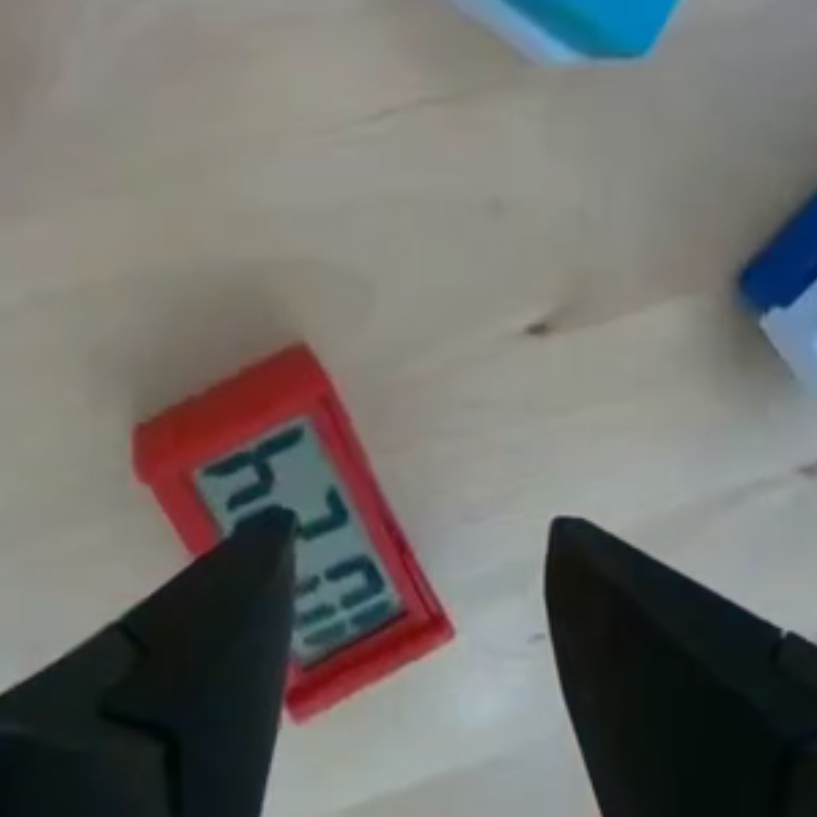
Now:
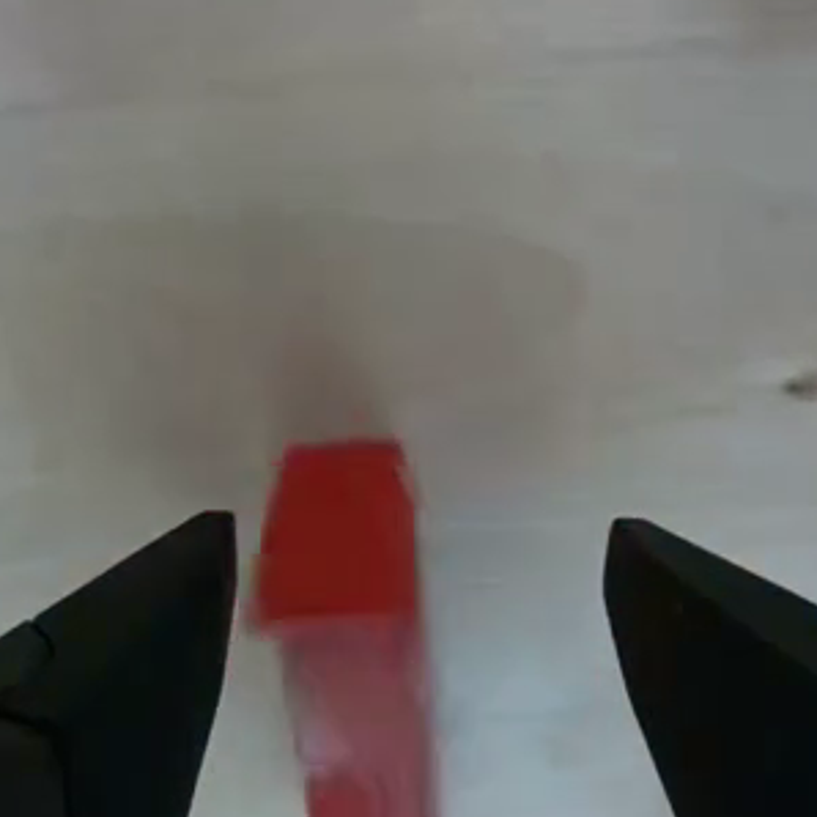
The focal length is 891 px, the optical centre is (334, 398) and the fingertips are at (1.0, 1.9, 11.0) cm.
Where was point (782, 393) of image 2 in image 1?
[528, 334]
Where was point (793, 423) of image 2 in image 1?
[542, 354]
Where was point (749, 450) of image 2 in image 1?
[517, 379]
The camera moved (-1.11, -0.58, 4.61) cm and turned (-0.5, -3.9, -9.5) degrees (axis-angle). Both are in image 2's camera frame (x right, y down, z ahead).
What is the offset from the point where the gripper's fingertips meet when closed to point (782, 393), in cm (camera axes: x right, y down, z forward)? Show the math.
In image 1: (528, 334)
Lens distortion: small
Corrected for the turn = (528, 334) rotated by (0.5, 3.9, 9.5) degrees = (601, 364)
Shift in x = 601 - 782 = -181 px
Pixels from centre = 601 - 334 = 267 px
Depth = (focal length * move right - pixels from centre * move ahead) / shift = (891 * (-1.11) - 267 * 4.61) / (-181) = (-989.01 - 1230.87) / (-181) = -2219.88 / (-181) = 12.3 cm
Right of the camera = (x - centre x) * depth / focal length = (782 - 334) * 12.3 / 891 = 6.2 cm
Down from the camera = (y - centre y) * depth / focal length = (393 - 398) * 12.3 / 891 = -0.1 cm
Offset = (right, down, depth) - fingertips = (6.2, -0.1, 12.3) - (1.0, 1.9, 11.0) = (5.2, -2.0, 1.3) cm
Between the fingers? no
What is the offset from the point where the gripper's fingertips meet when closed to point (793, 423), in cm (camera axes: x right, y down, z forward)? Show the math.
In image 1: (542, 354)
Lens distortion: small
Corrected for the turn = (542, 354) rotated by (0.5, 3.9, 9.5) degrees = (612, 386)
Shift in x = 612 - 793 = -181 px
Pixels from centre = 612 - 334 = 278 px
Depth = (focal length * move right - pixels from centre * move ahead) / shift = (891 * (-1.11) - 278 * 4.61) / (-181) = (-989.01 - 1281.58) / (-181) = -2270.59 / (-181) = 12.5 cm
Right of the camera = (x - centre x) * depth / focal length = (793 - 334) * 12.5 / 891 = 6.4 cm
Down from the camera = (y - centre y) * depth / focal length = (423 - 398) * 12.5 / 891 = 0.4 cm
Offset = (right, down, depth) - fingertips = (6.4, 0.4, 12.5) - (1.0, 1.9, 11.0) = (5.4, -1.5, 1.5) cm
Between the fingers? no
